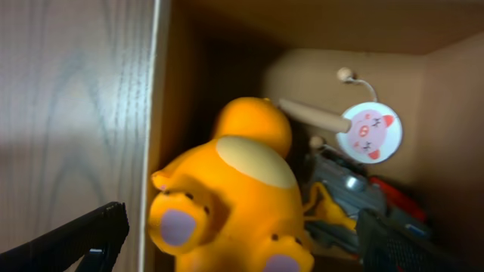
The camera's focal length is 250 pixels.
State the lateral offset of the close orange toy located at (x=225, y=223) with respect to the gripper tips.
left by 6 mm
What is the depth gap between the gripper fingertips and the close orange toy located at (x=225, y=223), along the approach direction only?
12 mm
